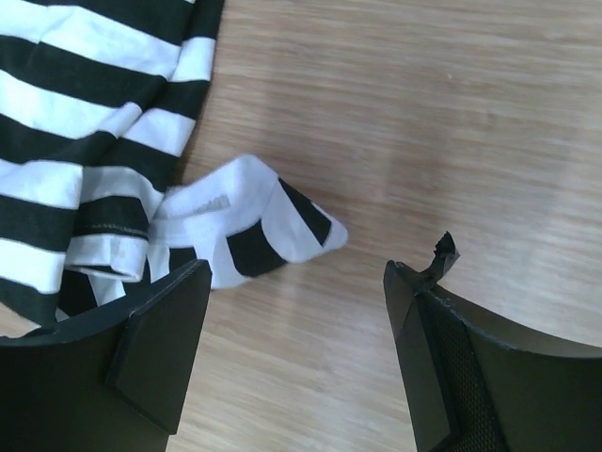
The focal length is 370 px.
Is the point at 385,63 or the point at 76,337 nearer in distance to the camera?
the point at 76,337

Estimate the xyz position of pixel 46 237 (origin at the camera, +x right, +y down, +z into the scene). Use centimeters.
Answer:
(-10.5, 0.5, 15.0)

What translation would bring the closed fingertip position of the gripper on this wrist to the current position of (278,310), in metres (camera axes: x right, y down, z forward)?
(-0.009, 0.025, 0.037)

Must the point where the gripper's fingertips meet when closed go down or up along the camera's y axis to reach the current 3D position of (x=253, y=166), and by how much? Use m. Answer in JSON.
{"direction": "up", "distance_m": 0.043}

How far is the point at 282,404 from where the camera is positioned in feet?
0.64

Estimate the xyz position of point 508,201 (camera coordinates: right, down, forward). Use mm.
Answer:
(84, -10, 149)

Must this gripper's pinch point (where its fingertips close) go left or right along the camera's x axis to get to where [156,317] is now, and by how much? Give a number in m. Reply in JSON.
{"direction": "left", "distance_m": 0.036}

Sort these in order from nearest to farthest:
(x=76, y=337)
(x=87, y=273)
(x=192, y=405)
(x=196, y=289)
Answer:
1. (x=76, y=337)
2. (x=196, y=289)
3. (x=87, y=273)
4. (x=192, y=405)

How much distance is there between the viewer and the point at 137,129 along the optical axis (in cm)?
16.6

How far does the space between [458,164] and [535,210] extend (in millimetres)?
35

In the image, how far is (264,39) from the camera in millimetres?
166

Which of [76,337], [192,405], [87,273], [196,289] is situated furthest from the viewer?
[192,405]

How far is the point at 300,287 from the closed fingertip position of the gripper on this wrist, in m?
0.03

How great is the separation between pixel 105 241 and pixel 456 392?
0.15 metres

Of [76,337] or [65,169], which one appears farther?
[65,169]

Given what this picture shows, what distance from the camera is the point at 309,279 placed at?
179 mm

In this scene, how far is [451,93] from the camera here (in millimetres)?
149

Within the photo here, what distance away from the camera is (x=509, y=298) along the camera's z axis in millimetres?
155

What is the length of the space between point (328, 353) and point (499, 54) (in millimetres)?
150

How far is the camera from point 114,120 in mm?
161

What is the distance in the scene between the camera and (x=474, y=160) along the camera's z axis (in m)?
0.15

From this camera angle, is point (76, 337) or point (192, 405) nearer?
point (76, 337)

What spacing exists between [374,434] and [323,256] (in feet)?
0.31

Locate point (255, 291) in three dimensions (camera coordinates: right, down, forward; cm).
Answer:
(-2.4, 3.4, 18.9)

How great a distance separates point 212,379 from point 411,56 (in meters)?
0.19

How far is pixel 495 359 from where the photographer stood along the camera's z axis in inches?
2.62

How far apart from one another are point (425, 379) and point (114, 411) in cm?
8.0
